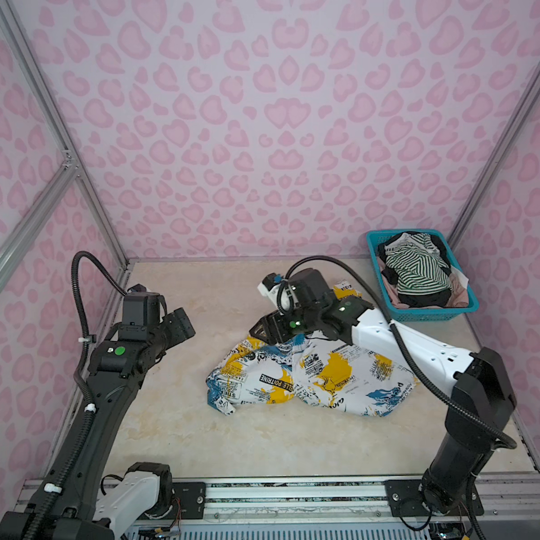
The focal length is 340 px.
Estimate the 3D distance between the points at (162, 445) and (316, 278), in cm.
57.0
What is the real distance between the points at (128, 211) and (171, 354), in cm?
49.7
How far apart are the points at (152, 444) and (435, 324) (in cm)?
87.3
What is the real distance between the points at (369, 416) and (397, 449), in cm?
9.6
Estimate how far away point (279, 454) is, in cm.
81.5
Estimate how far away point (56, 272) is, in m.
0.909
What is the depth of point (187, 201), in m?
1.087
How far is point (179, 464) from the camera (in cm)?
80.4
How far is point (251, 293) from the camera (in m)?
1.142
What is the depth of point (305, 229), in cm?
117.5
